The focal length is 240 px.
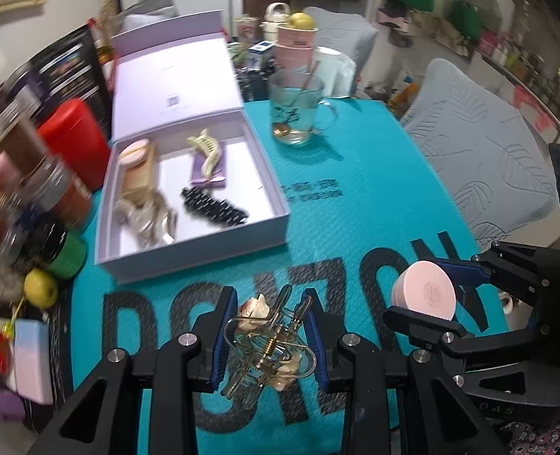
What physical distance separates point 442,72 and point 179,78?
57.2 cm

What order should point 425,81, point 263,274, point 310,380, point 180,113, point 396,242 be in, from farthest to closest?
point 425,81 > point 180,113 > point 396,242 > point 263,274 > point 310,380

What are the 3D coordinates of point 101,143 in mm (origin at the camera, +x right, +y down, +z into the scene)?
(-289, -140, 294)

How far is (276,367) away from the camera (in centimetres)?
9.0

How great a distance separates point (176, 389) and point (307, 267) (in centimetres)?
23.3

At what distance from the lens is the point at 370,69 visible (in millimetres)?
1672

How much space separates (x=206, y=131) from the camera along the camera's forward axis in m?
0.345

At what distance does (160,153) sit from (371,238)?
1.168 ft

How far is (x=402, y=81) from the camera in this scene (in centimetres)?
159.8

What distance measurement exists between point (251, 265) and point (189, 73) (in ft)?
1.125

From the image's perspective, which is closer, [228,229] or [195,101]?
[228,229]

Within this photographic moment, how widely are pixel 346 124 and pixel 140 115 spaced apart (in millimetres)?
380

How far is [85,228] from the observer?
27.8cm

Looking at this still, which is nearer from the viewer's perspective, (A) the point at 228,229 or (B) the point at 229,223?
(A) the point at 228,229

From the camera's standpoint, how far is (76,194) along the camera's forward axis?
0.250 metres

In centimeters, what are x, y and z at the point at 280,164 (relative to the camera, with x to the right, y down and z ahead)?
(0.1, -9.9, 36.5)

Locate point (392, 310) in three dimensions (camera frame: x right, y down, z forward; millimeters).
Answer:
(68, 49, 127)

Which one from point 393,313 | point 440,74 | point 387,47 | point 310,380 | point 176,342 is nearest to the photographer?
point 176,342

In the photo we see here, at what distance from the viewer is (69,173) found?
23.4cm

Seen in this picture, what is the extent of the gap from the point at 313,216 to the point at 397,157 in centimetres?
22.7

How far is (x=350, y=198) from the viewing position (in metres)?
0.337

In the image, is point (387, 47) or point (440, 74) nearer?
point (440, 74)

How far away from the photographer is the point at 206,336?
0.261ft
